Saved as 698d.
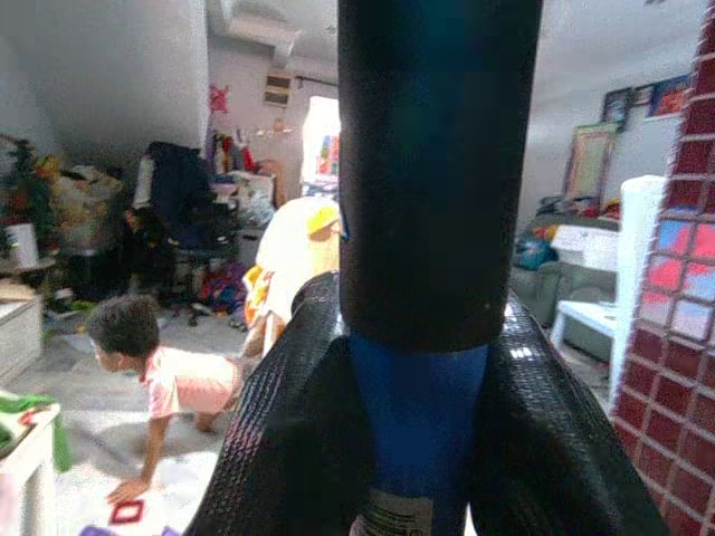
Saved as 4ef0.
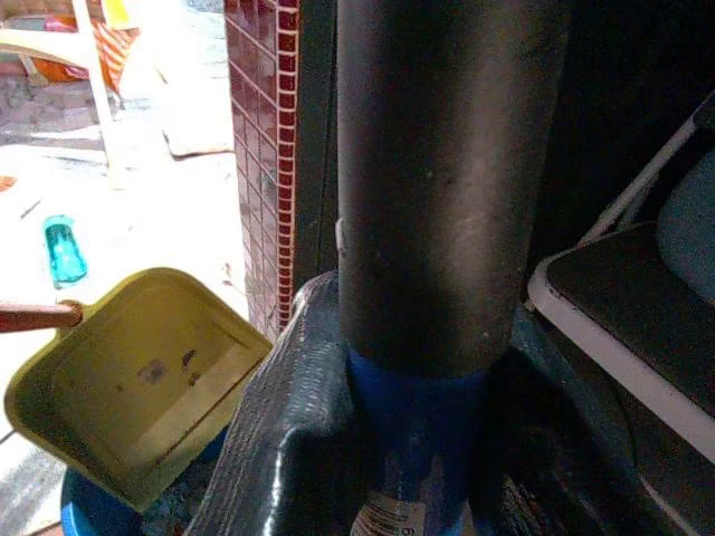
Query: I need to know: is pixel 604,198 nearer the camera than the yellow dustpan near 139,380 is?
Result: no
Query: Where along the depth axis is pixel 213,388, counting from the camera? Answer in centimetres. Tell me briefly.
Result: Pixel 213,388 lies at roughly 63.5 cm from the camera.
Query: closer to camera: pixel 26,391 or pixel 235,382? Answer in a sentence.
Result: In this photo, of pixel 26,391 and pixel 235,382, the one closer to the camera is pixel 26,391.
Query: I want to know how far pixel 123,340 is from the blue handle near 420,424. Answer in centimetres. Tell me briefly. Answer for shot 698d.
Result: Pixel 123,340 and the blue handle near 420,424 are 128.3 cm apart.
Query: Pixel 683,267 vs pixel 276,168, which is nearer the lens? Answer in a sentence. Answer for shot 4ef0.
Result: Between pixel 276,168 and pixel 683,267, the nearer to the camera turns out to be pixel 276,168.
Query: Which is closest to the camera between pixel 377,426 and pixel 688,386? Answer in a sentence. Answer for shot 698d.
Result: Measured from the camera, the closer of pixel 377,426 and pixel 688,386 is pixel 377,426.
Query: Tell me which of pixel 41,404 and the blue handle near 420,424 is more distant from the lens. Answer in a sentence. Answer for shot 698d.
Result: Measured from the camera, the farther of pixel 41,404 and the blue handle near 420,424 is pixel 41,404.
